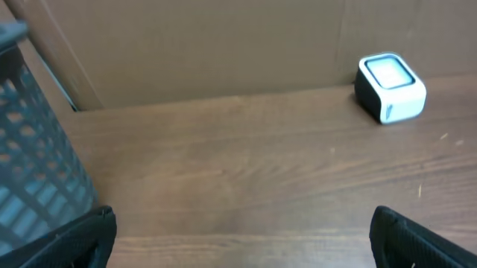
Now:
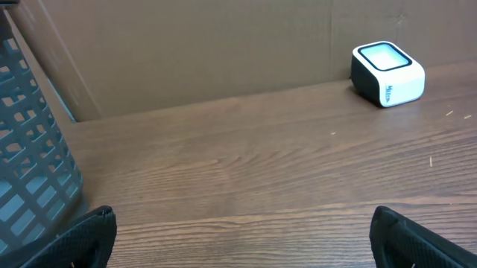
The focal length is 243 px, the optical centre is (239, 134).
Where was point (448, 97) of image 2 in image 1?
[445, 117]
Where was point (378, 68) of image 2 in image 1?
[381, 86]
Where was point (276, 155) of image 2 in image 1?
[277, 171]
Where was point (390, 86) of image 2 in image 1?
[391, 105]
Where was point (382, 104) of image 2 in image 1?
[382, 121]
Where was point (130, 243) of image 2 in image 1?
[144, 255]
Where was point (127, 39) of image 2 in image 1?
[128, 32]
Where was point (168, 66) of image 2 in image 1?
[170, 61]
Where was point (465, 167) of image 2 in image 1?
[449, 200]
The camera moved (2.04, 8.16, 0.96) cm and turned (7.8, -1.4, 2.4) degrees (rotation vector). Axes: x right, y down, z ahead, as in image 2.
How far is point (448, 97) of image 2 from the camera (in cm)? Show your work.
Match in image 1: (445, 117)
Lens distortion: small
Corrected for the turn = (445, 117) rotated by (-7.8, 1.4, -2.4) degrees = (455, 141)
Disparity in y = 141 - 97 = 44 px
Pixels from centre = 141 - 134 = 7 px
Depth = (focal length * move down - pixels from centre * move ahead) / disparity = (243 * 8.16 - 7 * 0.96) / 44 = (1982.88 - 6.72) / 44 = 1976.16 / 44 = 44.9 cm
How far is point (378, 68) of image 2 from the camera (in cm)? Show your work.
Match in image 1: (381, 86)
Lens distortion: small
Corrected for the turn = (381, 86) rotated by (-7.8, 1.4, -2.4) degrees = (385, 113)
Disparity in y = 113 - 68 = 45 px
Pixels from centre = 113 - 134 = -21 px
Depth = (focal length * move down - pixels from centre * move ahead) / disparity = (243 * 8.16 - (-21) * 0.96) / 45 = (1982.88 - (-20.16)) / 45 = 2003.04 / 45 = 44.5 cm
